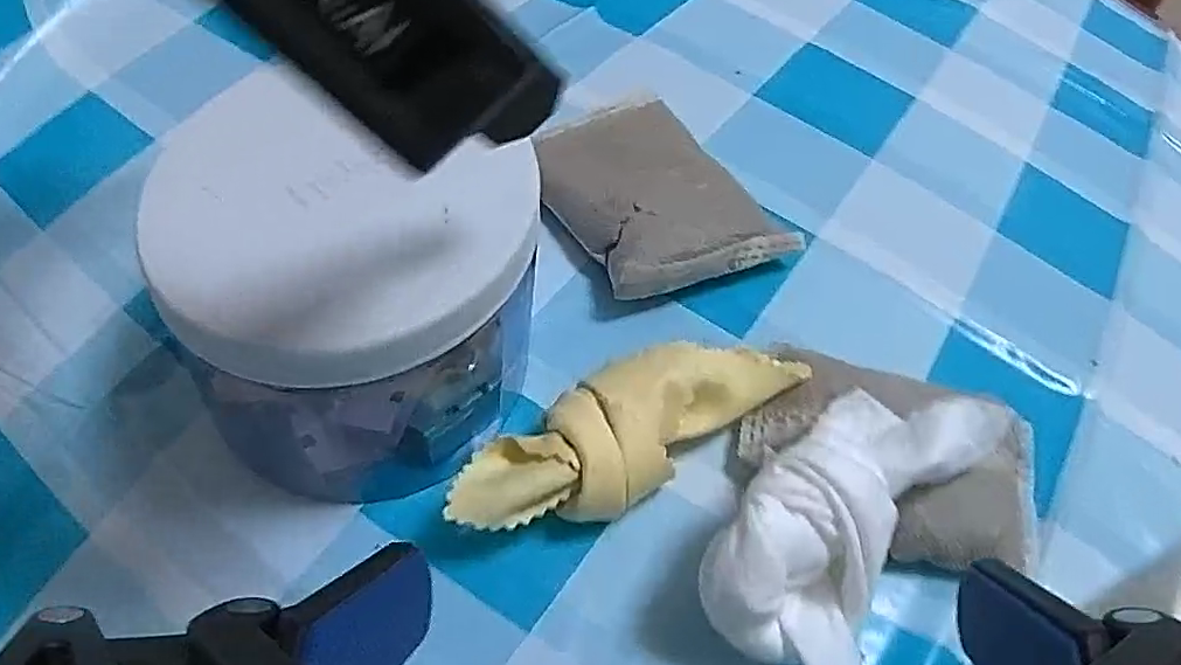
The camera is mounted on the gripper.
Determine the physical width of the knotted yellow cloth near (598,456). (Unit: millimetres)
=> 33 millimetres
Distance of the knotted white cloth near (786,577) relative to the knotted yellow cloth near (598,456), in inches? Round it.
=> 2 inches
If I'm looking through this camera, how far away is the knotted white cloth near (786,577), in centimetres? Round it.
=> 19 centimetres
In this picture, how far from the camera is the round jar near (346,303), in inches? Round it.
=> 7 inches
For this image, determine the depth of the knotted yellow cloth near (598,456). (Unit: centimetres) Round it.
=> 21 centimetres
